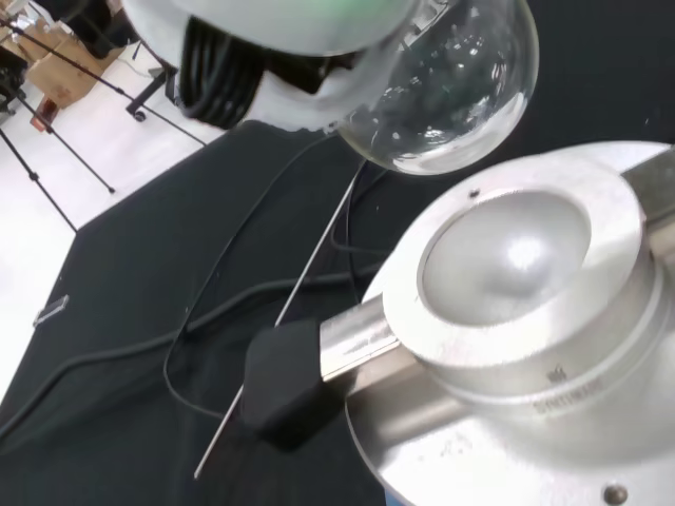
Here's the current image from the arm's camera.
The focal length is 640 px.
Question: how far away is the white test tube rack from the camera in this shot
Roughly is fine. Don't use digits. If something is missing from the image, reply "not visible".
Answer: not visible

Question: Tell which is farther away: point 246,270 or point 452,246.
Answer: Point 246,270.

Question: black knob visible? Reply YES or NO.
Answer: YES.

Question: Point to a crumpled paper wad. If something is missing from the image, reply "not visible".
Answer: not visible

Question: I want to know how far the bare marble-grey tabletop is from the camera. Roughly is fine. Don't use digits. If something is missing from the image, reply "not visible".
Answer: not visible

